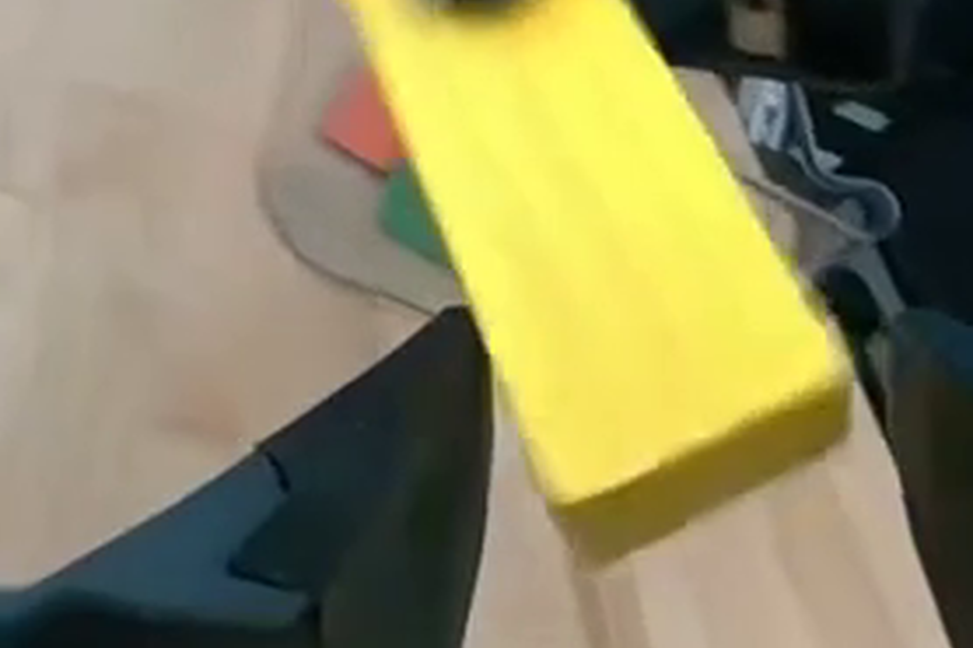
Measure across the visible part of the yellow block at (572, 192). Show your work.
Real size ≈ 2.3 cm
Endpoints: (449, 247), (705, 133)
Apparent size = √((705 − 449)² + (247 − 133)²) = 280 px
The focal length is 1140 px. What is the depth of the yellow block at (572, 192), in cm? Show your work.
Distance = focal length × real size / apparent size = 1140 × 2.3 / 280 = 9.4 cm
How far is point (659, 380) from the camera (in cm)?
8.6
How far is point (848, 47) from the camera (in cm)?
21.5
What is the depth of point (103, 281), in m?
0.284
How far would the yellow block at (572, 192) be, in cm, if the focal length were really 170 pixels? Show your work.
Distance = focal length × real size / apparent size = 170 × 2.3 / 280 = 1.4 cm
